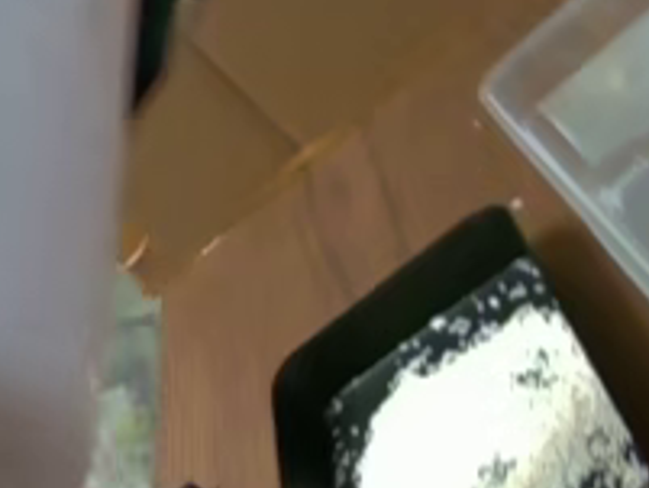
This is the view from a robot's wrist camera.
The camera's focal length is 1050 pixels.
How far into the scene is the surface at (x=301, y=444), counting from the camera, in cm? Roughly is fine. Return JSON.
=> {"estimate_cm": 65}
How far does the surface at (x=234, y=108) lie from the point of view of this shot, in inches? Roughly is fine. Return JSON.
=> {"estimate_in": 39}
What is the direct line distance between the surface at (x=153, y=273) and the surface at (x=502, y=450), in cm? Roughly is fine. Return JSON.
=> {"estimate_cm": 57}
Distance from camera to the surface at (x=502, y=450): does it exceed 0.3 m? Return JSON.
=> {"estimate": true}
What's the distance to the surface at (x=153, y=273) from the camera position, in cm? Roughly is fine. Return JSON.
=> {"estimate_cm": 106}
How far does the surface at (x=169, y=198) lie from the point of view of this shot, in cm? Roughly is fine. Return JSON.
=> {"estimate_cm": 102}
